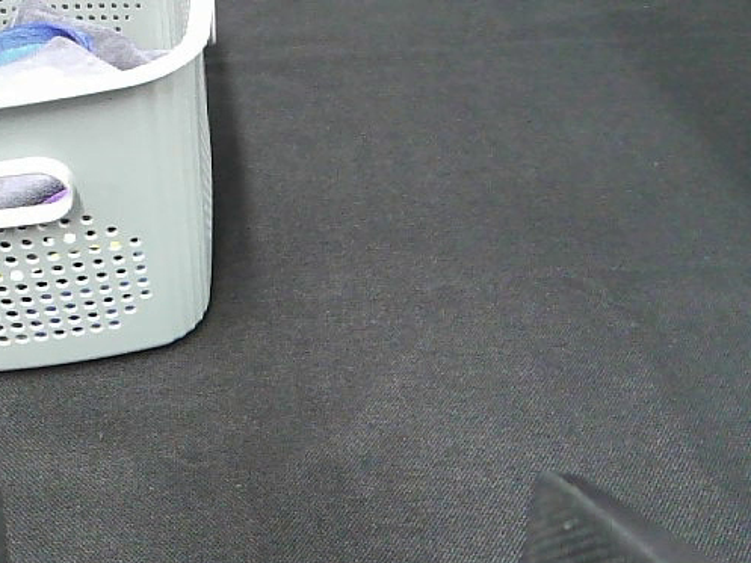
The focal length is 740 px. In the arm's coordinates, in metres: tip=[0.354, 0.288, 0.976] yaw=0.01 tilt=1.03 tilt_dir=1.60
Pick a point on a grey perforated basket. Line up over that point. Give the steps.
Grey perforated basket: pixel (14, 287)
Where the gripper would land: below the image
Offset right in the image ≈ -0.125 m
Offset up in the image ≈ 0.194 m
Image right, in the arm's axes = (cos(yaw), sin(yaw)) = (cos(0.01), sin(0.01)) = (1.000, 0.010)
Image up, in the arm's axes = (-sin(yaw), cos(yaw)) = (-0.010, 1.000)
Move = offset right · image right + offset up · image up = -0.125 · (1.000, 0.010) + 0.194 · (-0.010, 1.000) = (-0.127, 0.193) m
Goal = tip + move = (0.354, 0.288) + (-0.127, 0.193) = (0.227, 0.481) m
Length of the move = √((-0.127)² + 0.193²) = 0.231 m
Lined up to begin with (within 0.02 m)? 0.231 ≥ 0.02, so no
